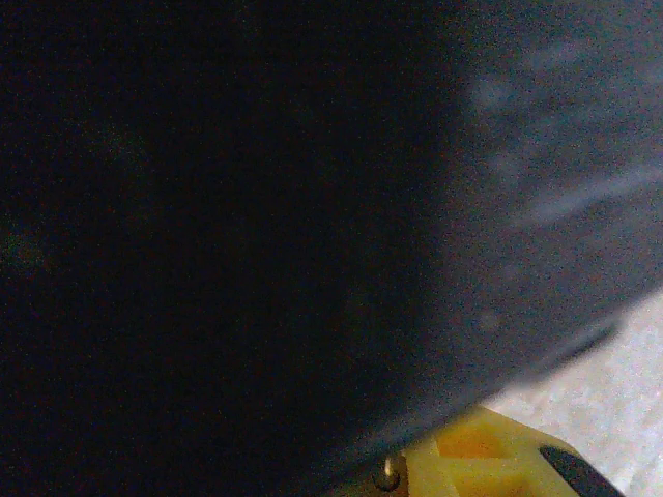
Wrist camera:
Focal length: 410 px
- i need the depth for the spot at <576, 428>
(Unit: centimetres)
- Looks like 17.9 cm.
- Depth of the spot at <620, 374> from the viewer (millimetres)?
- Depth: 191 mm.
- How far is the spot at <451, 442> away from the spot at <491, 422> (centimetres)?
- I'd say 0.8 cm.
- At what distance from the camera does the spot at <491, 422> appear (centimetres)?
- Looks like 7.0 cm.
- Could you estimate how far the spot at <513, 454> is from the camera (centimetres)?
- 6.2 cm from the camera.
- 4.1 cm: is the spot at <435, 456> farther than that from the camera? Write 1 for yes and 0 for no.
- 1
